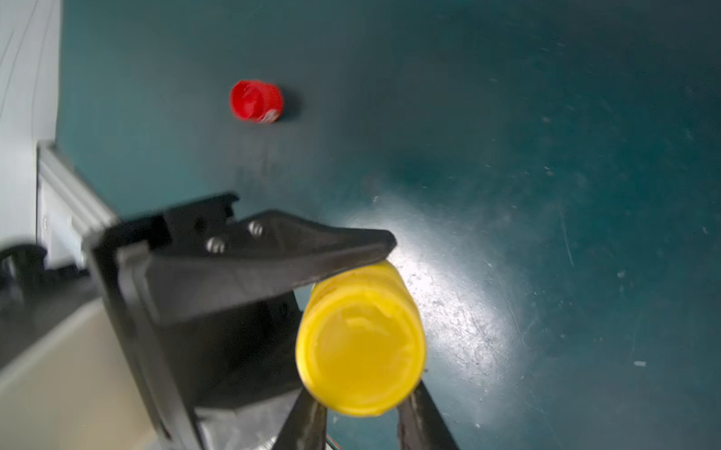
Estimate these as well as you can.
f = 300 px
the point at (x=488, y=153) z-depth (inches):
8
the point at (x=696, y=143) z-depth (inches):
7
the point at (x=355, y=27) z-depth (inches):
9
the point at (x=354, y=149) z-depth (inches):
10
